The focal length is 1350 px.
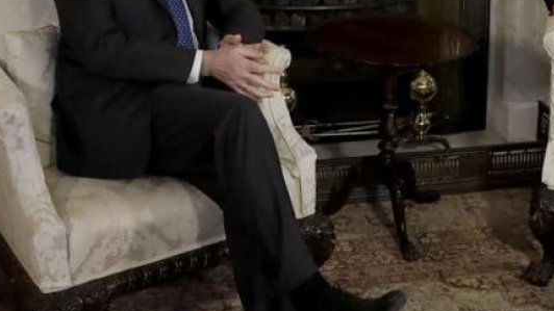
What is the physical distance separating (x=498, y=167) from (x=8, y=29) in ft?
4.87

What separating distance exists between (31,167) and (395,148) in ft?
4.22

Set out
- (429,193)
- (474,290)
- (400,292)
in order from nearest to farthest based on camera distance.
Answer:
1. (400,292)
2. (474,290)
3. (429,193)

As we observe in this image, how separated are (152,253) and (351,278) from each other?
0.70 m

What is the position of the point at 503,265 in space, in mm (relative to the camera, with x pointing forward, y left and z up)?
(3253, -549, -269)

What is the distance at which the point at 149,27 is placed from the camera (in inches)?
109

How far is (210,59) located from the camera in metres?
2.71

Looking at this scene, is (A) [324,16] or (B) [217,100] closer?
(B) [217,100]

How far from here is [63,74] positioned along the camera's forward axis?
2813mm

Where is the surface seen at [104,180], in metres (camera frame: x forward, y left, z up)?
(2.75, 0.34, -0.05)

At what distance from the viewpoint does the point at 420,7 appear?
4144 millimetres

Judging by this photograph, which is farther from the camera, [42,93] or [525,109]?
[525,109]

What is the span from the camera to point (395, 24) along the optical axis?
3550 mm

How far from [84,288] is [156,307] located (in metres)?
0.50

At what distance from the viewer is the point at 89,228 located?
260cm

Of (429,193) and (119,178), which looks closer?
(119,178)

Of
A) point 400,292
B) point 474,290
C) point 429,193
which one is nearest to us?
point 400,292

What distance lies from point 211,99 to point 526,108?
171 cm

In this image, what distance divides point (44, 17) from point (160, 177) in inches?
19.6

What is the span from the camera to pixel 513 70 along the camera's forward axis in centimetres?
411

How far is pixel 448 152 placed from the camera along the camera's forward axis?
3.75m

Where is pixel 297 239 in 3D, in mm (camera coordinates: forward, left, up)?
(2507, -38, -156)

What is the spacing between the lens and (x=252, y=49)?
270cm
